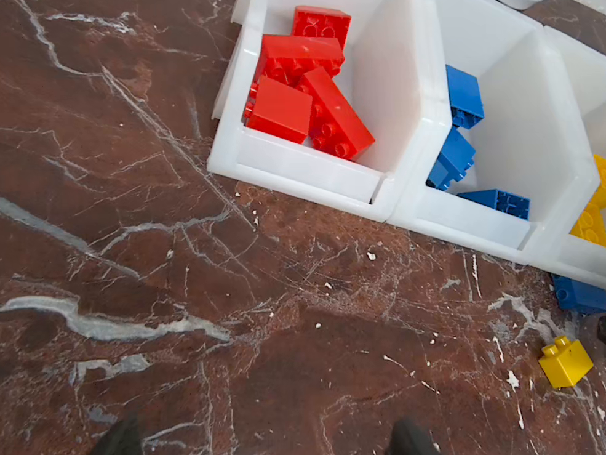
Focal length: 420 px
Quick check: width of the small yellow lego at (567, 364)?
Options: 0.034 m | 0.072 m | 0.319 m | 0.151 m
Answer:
0.034 m
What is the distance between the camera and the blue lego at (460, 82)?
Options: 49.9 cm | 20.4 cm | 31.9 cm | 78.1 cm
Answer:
31.9 cm
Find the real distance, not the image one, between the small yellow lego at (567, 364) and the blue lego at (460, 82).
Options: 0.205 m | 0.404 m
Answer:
0.205 m
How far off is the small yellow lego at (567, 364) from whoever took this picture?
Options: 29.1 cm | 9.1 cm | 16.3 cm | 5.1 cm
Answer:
29.1 cm
